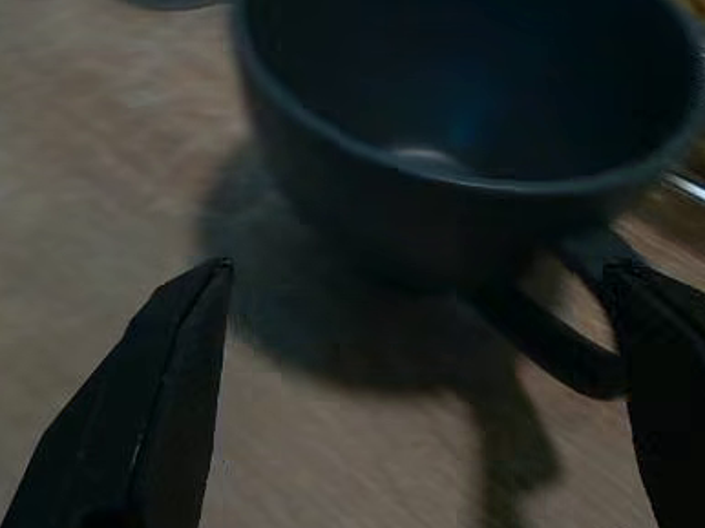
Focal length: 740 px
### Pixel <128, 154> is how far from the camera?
From the lens, pixel <128, 154> is about 19.5 centimetres away.

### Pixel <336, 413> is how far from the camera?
From the lens, pixel <336, 413> is about 15.4 centimetres away.

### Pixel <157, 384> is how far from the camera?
From the lens, pixel <157, 384> is about 7.8 centimetres away.

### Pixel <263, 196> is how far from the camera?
From the lens, pixel <263, 196> is about 19.0 centimetres away.

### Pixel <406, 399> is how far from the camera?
From the lens, pixel <406, 399> is about 15.7 centimetres away.

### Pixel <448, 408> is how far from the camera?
From the lens, pixel <448, 408> is about 15.6 centimetres away.

